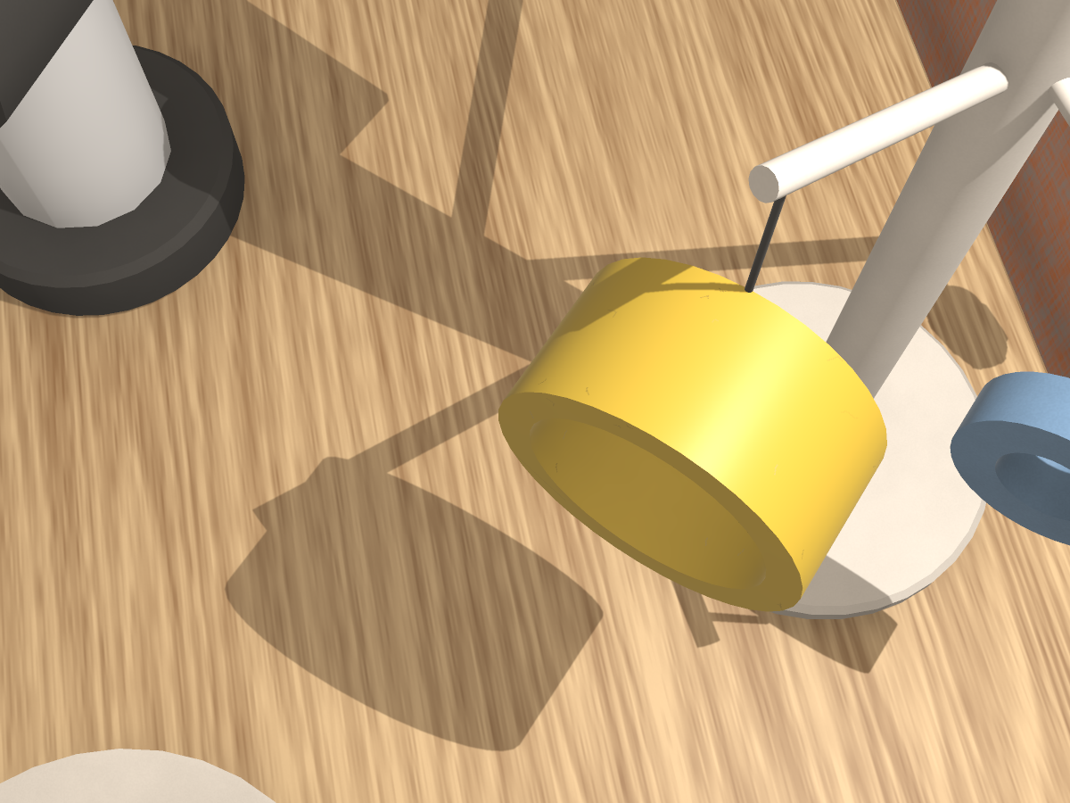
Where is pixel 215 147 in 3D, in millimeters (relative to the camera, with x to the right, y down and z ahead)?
(-149, -118, 588)

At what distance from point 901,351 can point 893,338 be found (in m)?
0.018

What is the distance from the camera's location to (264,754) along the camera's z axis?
51.3 cm

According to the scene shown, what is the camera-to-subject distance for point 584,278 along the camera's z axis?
60.2cm

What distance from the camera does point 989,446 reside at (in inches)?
14.79

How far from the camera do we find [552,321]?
23.35 inches

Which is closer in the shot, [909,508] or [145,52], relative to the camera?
[909,508]

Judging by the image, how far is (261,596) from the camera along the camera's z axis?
539 mm

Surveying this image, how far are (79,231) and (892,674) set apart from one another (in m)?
0.406

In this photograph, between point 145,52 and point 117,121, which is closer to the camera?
point 117,121

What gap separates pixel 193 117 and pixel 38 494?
189 millimetres

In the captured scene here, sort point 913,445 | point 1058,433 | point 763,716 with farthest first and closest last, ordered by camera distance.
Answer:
point 913,445 > point 763,716 > point 1058,433

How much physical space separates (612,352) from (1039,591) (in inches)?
12.33

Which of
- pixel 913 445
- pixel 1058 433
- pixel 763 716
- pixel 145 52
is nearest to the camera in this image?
pixel 1058 433

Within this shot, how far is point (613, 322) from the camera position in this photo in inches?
12.87

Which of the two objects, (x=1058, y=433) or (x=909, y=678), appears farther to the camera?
(x=909, y=678)

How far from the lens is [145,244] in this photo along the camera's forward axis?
56.7 cm

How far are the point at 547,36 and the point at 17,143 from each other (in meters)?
0.277

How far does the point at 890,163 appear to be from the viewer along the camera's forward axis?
0.630 m

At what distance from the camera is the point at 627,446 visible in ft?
1.283

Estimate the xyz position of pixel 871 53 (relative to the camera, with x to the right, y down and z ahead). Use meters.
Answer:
(0.176, -0.181, 0.658)

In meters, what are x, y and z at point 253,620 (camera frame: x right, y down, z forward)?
(-0.119, 0.093, 0.535)

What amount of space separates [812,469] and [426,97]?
15.39 inches
